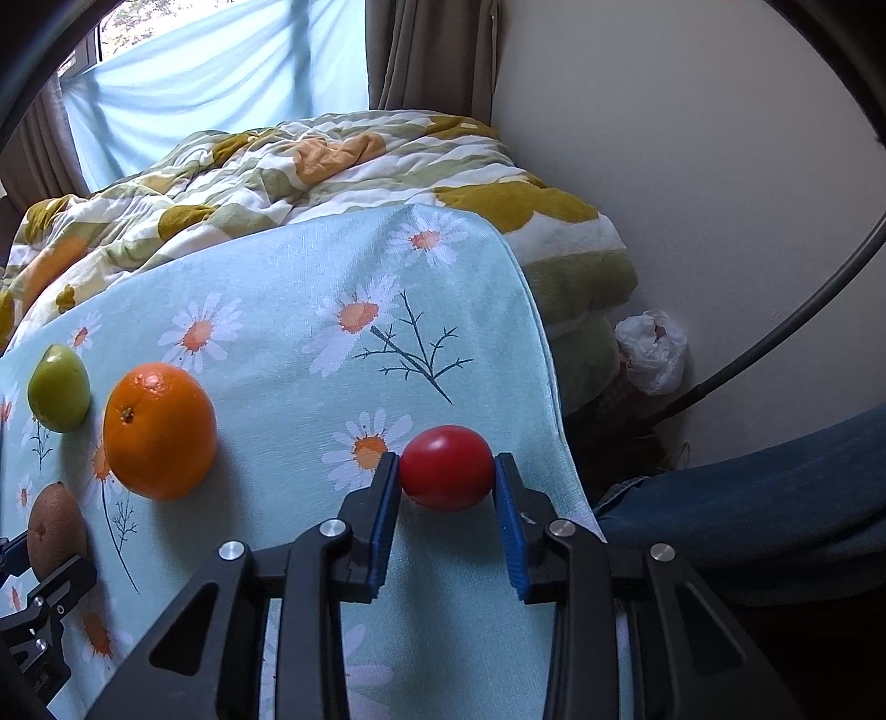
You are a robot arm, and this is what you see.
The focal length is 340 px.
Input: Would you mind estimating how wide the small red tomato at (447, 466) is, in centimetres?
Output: 3.2cm.
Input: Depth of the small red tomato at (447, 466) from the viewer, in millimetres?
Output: 105mm.
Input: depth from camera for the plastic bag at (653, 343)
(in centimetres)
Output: 52.4cm.
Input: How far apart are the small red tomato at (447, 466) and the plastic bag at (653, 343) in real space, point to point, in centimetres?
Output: 56.9cm.
